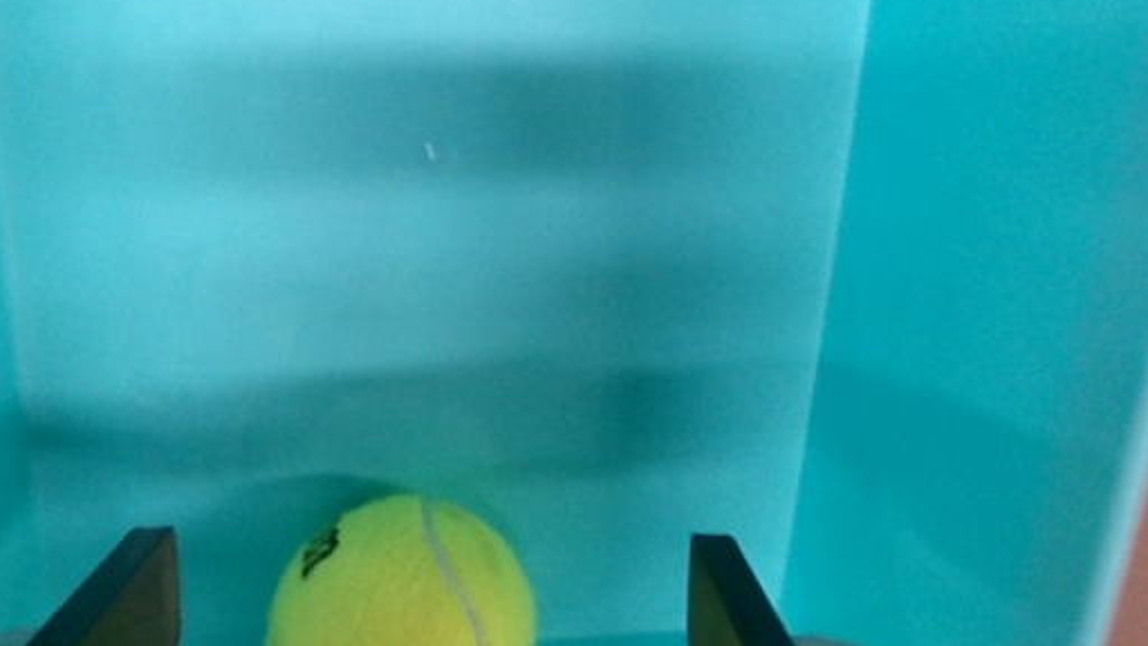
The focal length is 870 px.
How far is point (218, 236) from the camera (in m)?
0.21
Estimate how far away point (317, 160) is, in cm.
21.2
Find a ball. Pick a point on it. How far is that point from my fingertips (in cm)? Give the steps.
Where the fingertips would meet: at (441, 555), depth ≈ 16.4 cm
Ball: at (404, 631), depth ≈ 19.4 cm
Ahead = object depth - fingertip depth = 19.4 - 16.4 = 3.0 cm
Right of the fingertips ≈ -1.0 cm
Down from the fingertips ≈ 2.8 cm
Total distance = √(ahead² + right² + down²) = √(3.0² + (-1.0)² + 2.8²) = 4.2 cm
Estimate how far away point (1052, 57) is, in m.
0.17
